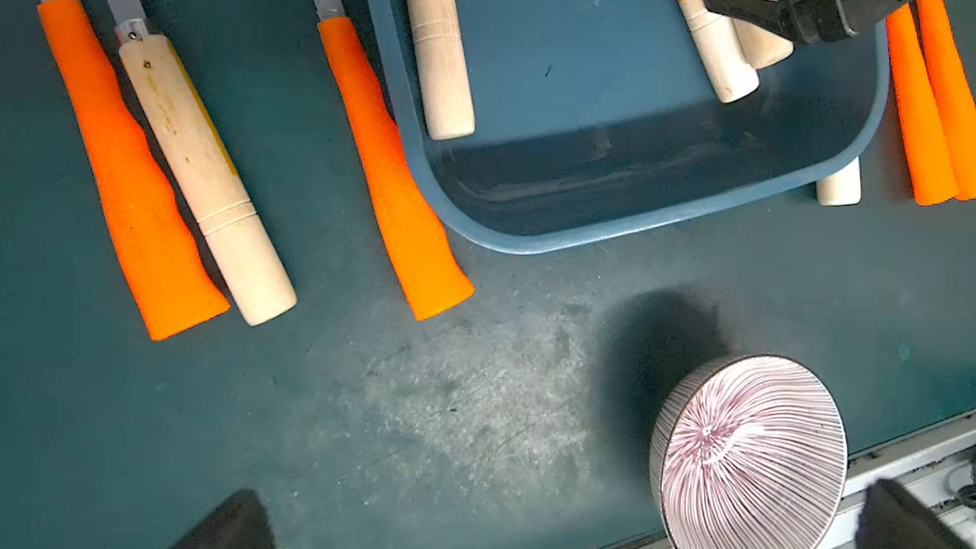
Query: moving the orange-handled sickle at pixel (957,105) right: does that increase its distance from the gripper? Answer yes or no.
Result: Yes.
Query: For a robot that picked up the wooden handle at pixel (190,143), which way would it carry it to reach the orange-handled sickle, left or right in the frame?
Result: Right.
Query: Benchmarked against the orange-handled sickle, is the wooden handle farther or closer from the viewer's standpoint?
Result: Closer.
